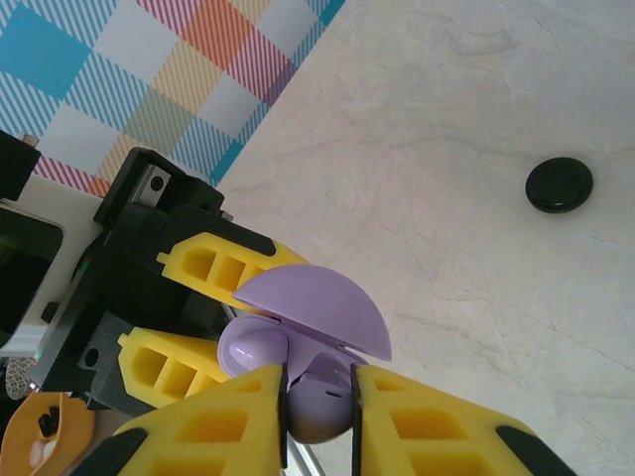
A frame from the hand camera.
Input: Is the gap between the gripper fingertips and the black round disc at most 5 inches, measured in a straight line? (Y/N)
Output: N
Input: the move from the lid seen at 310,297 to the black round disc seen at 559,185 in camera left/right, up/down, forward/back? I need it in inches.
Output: 8.1 right, 2.4 up, 8.6 forward
